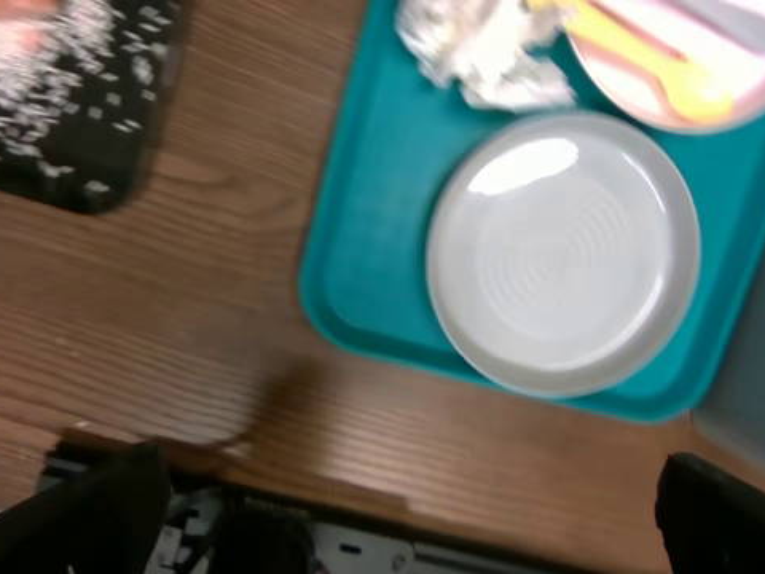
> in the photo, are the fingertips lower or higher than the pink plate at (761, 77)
lower
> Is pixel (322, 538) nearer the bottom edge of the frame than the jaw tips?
yes
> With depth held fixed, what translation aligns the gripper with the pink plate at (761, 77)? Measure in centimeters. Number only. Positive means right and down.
(+23.0, -4.8)
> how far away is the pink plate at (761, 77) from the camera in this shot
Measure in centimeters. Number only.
34.1
